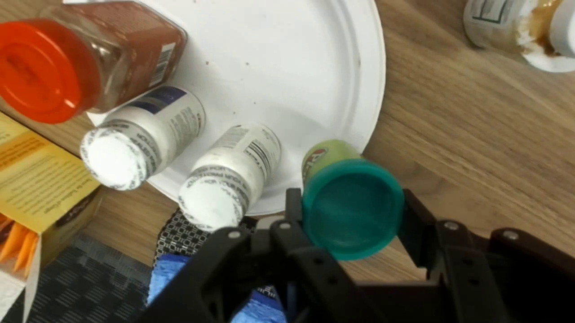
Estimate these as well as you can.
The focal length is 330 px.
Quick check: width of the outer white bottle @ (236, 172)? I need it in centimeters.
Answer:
about 4.3 centimeters
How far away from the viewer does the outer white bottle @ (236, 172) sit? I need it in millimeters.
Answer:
about 194 millimeters
